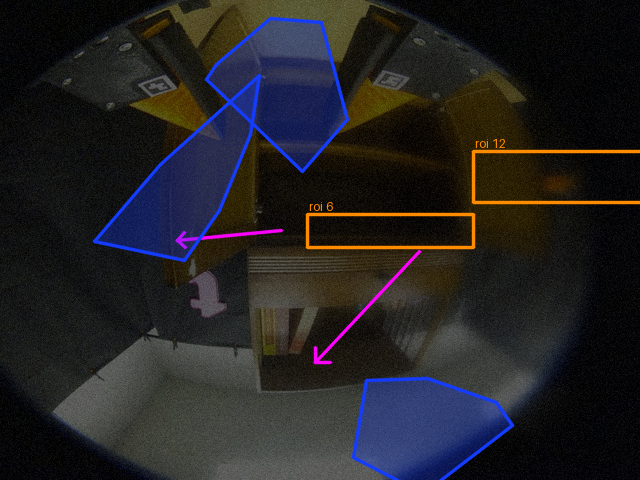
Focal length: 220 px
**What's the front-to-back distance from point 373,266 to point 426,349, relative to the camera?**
Point 426,349 sits 16.0 centimeters further back.

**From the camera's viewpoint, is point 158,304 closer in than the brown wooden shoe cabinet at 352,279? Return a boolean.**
false

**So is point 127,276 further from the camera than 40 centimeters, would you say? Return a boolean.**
true

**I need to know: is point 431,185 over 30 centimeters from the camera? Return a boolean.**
true

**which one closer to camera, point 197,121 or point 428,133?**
Point 197,121, by the look of it.

